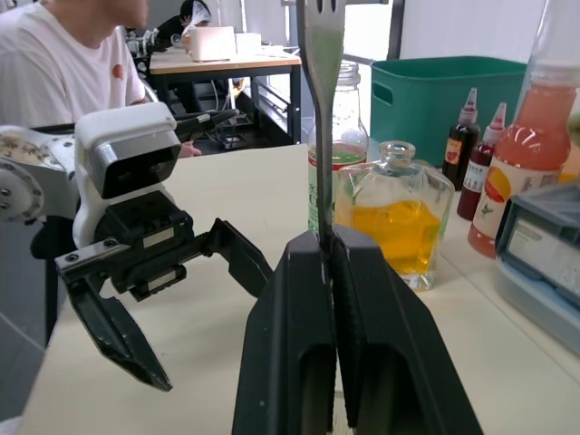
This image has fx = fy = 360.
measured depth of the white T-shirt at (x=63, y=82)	83.2 centimeters
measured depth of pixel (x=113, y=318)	16.7 centimeters
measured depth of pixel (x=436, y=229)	30.6 centimeters
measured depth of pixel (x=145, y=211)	21.2 centimeters
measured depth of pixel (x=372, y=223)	30.3 centimeters
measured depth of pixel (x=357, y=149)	35.3 centimeters
